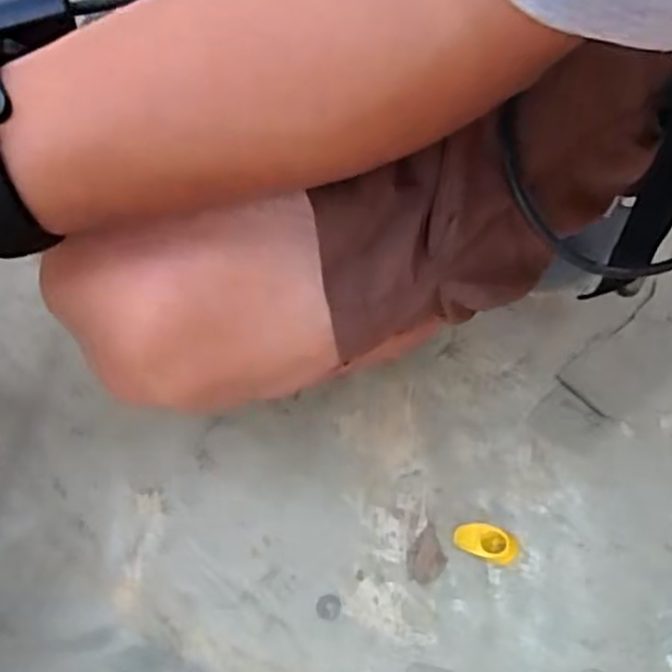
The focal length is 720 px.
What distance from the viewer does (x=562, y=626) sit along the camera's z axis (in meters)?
0.484

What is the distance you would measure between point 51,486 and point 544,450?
0.373 m

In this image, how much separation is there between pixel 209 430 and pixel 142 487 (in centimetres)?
6.5

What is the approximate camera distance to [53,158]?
0.767ft

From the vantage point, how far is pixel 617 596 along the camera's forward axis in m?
0.489

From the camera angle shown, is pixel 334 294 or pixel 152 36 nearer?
pixel 152 36

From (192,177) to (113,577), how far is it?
14.67 inches

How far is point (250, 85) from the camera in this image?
227 millimetres

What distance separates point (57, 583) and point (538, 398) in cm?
38.5

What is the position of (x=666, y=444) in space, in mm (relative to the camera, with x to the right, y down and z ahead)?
(251, 84, 529)

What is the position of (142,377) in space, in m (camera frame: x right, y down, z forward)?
(-0.081, 0.019, 0.305)

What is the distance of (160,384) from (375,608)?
27.8cm

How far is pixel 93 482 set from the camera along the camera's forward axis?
53.7 cm

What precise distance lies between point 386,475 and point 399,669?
0.140 meters

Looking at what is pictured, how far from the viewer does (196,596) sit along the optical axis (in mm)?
501

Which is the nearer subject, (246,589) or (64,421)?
(246,589)

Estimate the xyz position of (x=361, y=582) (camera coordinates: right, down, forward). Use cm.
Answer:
(1.9, 18.1, 50.3)

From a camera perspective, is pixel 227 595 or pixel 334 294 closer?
pixel 334 294

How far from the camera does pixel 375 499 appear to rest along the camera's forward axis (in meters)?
0.527

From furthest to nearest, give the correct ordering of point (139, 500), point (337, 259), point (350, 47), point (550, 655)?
point (139, 500)
point (550, 655)
point (337, 259)
point (350, 47)

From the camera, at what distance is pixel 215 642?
48.7 centimetres

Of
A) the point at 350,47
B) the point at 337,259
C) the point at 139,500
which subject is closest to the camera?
the point at 350,47

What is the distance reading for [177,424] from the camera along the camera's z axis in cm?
54.8
